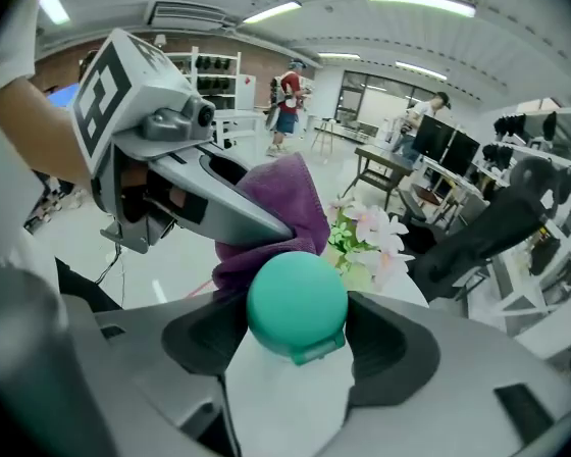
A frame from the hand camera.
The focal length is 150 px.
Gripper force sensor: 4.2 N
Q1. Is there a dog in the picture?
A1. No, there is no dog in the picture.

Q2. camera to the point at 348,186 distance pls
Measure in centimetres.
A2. 214.0 centimeters.

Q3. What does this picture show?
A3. One gripper holds an object with a round teal top while another holds a purple cloth against it, with pink and white flowers behind them and two people in a bright workroom.

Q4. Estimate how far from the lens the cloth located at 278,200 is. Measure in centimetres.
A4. 11.5 centimeters.

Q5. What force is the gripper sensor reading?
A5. The gripper force sensor reads 4.2 N.

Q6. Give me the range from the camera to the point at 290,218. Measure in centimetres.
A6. 11.5 centimeters.

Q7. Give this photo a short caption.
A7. Two grippers with a teal-topped object and purple cloth

